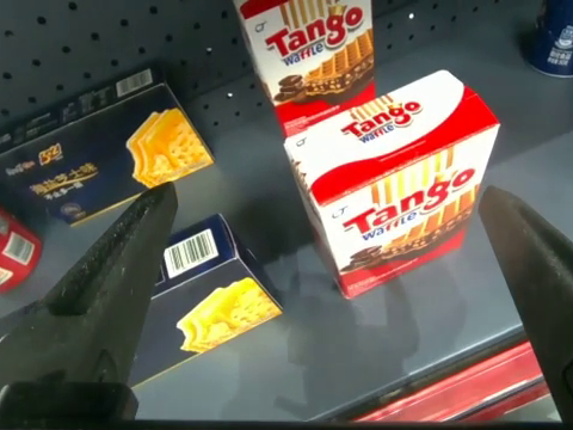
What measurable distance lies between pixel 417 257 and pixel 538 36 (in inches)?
9.63

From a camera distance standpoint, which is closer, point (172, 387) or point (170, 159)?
point (172, 387)

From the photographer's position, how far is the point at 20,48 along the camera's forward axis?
0.296 meters

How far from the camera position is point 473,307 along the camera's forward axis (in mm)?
276

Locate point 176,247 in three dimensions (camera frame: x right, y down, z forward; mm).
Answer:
(-63, 19, 227)

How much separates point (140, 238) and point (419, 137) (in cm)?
14.1

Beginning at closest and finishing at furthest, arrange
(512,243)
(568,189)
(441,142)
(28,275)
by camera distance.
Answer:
1. (512,243)
2. (441,142)
3. (568,189)
4. (28,275)

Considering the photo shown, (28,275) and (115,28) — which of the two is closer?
(115,28)

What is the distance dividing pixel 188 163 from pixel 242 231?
96 millimetres

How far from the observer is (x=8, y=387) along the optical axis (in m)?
0.064

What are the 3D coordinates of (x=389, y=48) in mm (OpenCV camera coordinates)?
(108, -174, 407)

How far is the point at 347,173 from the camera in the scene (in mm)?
187

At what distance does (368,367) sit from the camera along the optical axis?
27.3 centimetres

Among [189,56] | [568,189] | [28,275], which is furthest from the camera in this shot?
[28,275]

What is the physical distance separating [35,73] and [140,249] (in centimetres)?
29.1

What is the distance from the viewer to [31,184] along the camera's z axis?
0.343m

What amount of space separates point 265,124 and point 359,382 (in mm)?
267

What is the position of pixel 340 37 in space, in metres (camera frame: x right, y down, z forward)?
(0.044, -0.144, 0.318)

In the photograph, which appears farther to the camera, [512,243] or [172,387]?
[172,387]

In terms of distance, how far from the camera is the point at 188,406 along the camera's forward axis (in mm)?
286

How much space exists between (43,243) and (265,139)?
0.822 ft

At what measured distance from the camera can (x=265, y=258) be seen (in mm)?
334

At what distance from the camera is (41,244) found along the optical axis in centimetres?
40.1
